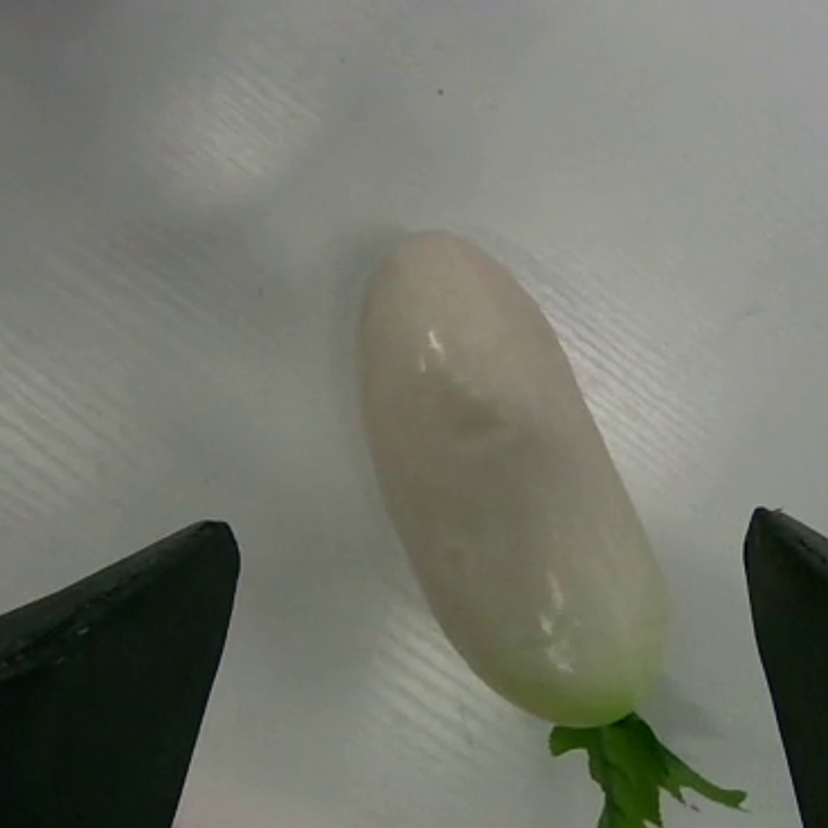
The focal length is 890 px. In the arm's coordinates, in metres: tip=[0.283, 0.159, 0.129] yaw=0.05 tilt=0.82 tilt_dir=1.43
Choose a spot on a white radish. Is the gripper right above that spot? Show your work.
White radish: at (505, 482)
Spot straight below the gripper: (448, 487)
Offset right in the picture ≈ 0.012 m
Offset up in the picture ≈ 0.001 m
Picture right, in the arm's axes = (cos(yaw), sin(yaw)) = (cos(0.05), sin(0.05)) = (0.999, 0.050)
Picture up, in the arm's axes = (-sin(yaw), cos(yaw)) = (-0.050, 0.999)
Move = offset right × picture right + offset up × picture up = 0.012 × (0.999, 0.050) + 0.001 × (-0.050, 0.999) = (0.012, 0.002) m
Goal = tip + move = (0.283, 0.159) + (0.012, 0.002) = (0.295, 0.161) m
Distance to move = √(0.012² + 0.002²) = 0.012 m
Lined up (within 0.02 m)? 0.012 < 0.02, so yes
